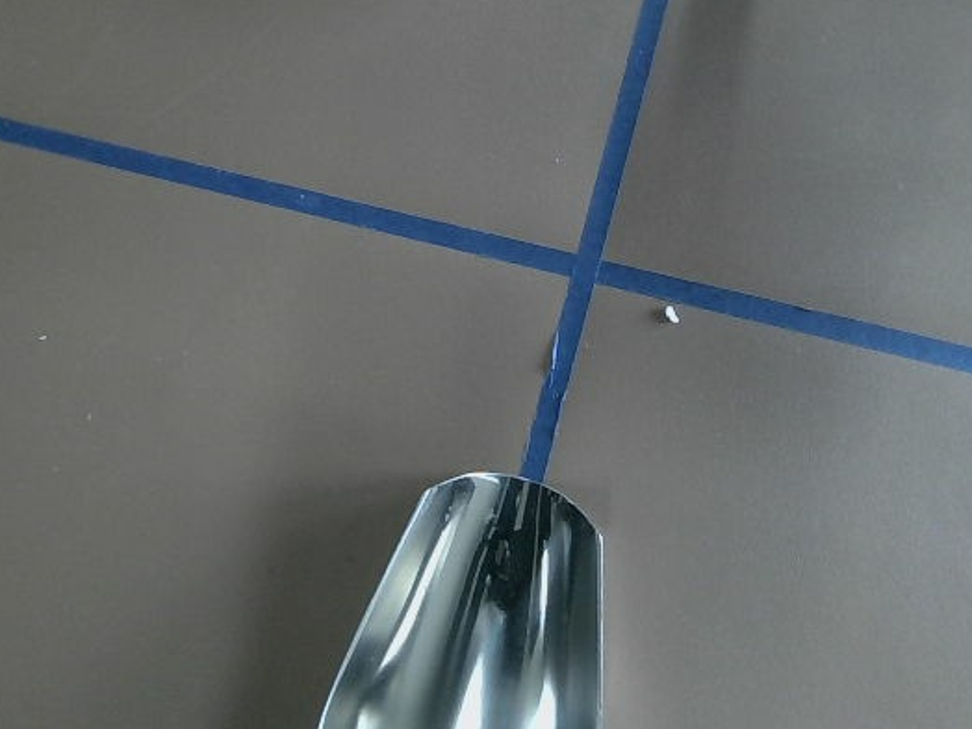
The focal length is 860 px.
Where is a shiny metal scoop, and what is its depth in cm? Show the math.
Location: (462, 711)
Edge pixels: (351, 645), (600, 645)
Apparent span = 600 − 351 = 249 px
Real span ≈ 9.2 cm
Depth = focal length × real span / apparent span = 860 × 9.2 / 249 = 31.8 cm
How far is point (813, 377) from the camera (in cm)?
34.1
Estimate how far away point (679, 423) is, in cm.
34.3
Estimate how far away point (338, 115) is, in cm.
36.5
